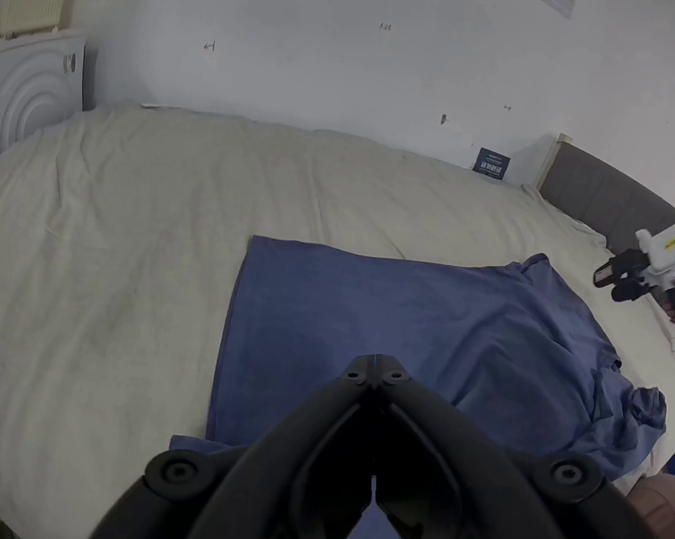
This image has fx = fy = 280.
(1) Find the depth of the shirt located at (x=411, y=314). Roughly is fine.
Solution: approximately 34 cm
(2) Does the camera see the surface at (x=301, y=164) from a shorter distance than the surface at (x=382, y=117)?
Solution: yes
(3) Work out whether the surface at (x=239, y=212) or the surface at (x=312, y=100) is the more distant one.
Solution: the surface at (x=312, y=100)
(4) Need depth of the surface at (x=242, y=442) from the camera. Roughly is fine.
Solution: approximately 19 cm
